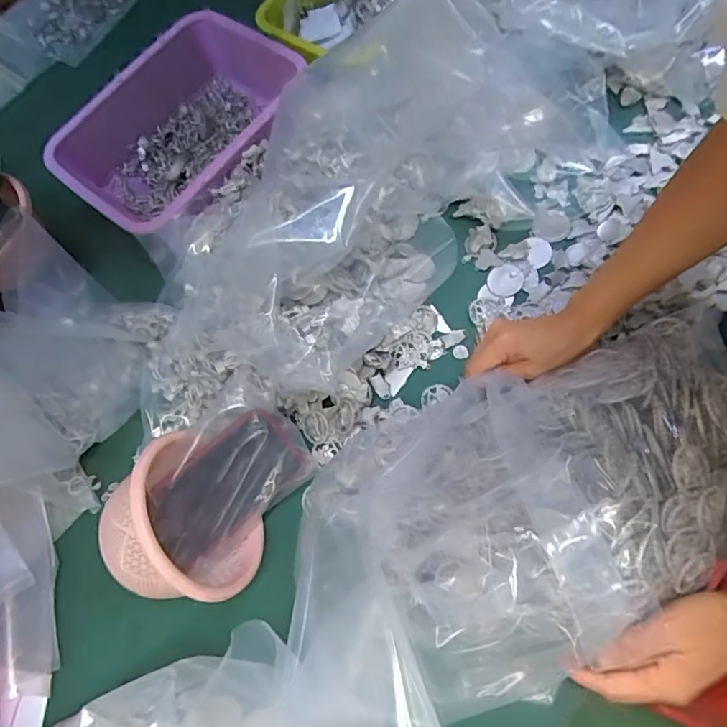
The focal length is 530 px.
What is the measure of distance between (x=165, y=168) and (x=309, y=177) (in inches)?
9.75

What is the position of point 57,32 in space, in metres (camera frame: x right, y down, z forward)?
(-0.499, -0.539, 0.859)

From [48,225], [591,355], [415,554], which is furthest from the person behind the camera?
[48,225]

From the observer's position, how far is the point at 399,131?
654 millimetres

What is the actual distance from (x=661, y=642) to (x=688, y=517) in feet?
0.277

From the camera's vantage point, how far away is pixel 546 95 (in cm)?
64.7

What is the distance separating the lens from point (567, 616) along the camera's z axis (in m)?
0.382

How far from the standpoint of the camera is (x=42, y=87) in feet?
2.646

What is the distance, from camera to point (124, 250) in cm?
64.3

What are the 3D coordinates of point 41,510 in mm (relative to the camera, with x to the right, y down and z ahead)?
(-321, 146, 520)

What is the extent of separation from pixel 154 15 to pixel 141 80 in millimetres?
362

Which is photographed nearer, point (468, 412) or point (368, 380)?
point (468, 412)

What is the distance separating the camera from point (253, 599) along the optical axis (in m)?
0.523

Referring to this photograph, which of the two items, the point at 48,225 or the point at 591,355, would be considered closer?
the point at 591,355

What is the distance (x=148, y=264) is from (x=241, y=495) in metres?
0.317

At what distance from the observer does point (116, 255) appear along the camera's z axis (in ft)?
2.139

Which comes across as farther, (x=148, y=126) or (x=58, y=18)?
(x=58, y=18)

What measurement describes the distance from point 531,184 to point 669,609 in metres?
0.467

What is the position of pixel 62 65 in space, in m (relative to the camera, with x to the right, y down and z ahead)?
(-0.482, -0.476, 0.842)

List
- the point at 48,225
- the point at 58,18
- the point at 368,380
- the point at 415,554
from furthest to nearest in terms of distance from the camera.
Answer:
the point at 58,18 > the point at 48,225 > the point at 368,380 > the point at 415,554

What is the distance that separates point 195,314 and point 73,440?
19.0 centimetres

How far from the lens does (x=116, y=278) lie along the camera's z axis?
66.5 centimetres

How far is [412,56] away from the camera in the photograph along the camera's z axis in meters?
0.609
